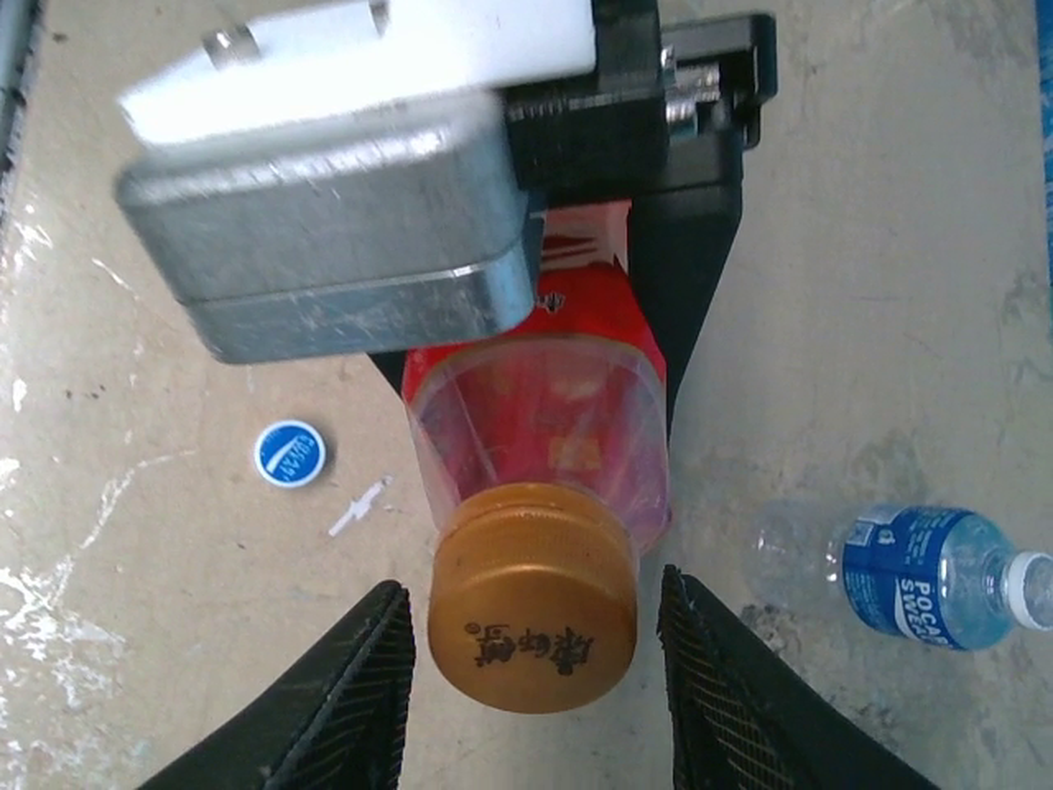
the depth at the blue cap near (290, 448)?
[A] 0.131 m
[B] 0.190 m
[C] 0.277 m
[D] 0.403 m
C
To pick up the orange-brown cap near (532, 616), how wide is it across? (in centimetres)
2.8 cm
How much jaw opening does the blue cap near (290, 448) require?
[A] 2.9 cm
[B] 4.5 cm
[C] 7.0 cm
A
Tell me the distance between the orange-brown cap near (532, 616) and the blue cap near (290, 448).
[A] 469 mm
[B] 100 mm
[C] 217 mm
C
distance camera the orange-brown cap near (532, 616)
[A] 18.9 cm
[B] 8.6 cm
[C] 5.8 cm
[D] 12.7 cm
B
